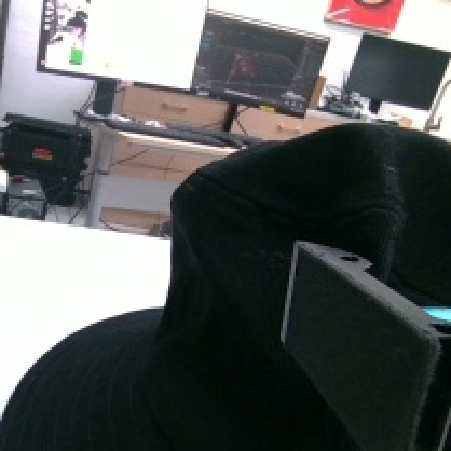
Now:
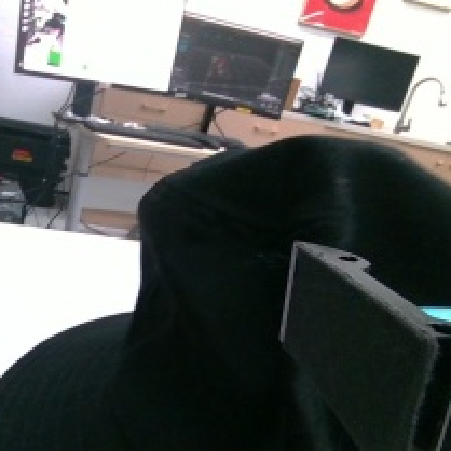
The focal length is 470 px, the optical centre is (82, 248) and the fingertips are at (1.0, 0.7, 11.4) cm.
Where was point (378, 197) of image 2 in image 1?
[427, 186]
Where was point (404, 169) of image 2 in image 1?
out of view
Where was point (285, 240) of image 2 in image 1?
[329, 230]
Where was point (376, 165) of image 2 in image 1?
[426, 151]
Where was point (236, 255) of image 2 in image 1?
[275, 246]
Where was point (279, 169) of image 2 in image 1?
[321, 157]
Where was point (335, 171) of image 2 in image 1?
[384, 157]
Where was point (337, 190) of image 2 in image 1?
[387, 177]
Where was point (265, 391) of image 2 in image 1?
[306, 383]
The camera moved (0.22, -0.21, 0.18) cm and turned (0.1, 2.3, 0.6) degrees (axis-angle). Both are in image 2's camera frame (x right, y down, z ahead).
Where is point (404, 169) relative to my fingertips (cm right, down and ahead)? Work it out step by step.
In image 1: out of view, so can't triangulate
Depth ≈ 13.1 cm
Right of the camera = (x − centre x) × depth / focal length = (404 − 82) × 13.1 / 470 = 9.0 cm
Down from the camera = (y − centre y) × depth / focal length = (169 − 248) × 13.1 / 470 = -2.2 cm
Offset = (right, down, depth) − fingertips = (9.0, -2.2, 13.1) − (1.0, 0.7, 11.4) = (8.0, -2.9, 1.7) cm
Between the fingers? no
